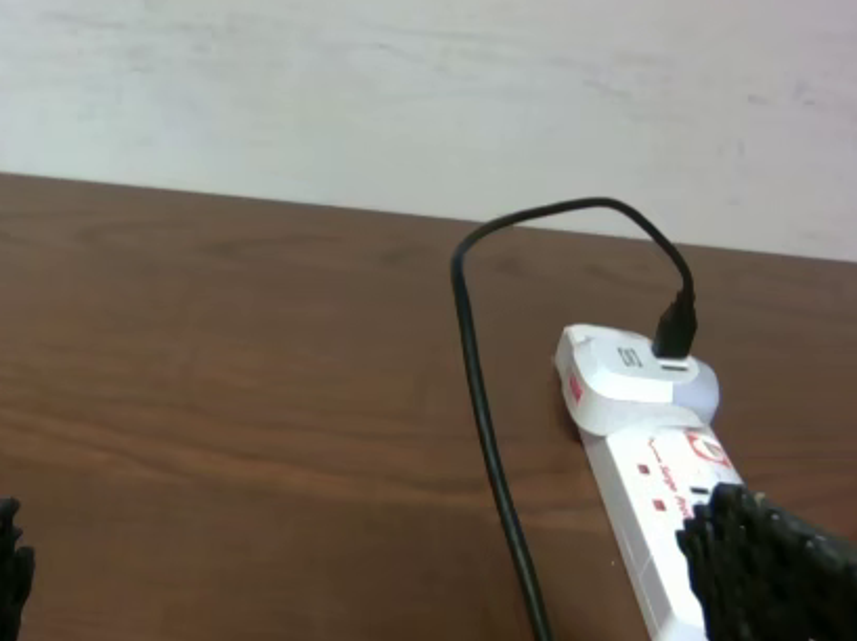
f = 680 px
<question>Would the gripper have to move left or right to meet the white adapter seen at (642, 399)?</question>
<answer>It's right for the white adapter seen at (642, 399).</answer>
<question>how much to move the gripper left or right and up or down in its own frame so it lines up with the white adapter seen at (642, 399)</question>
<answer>Move 0.144m right and 0.102m down.</answer>
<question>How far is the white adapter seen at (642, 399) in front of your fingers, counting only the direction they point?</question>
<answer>0.207m from the fingertips.</answer>
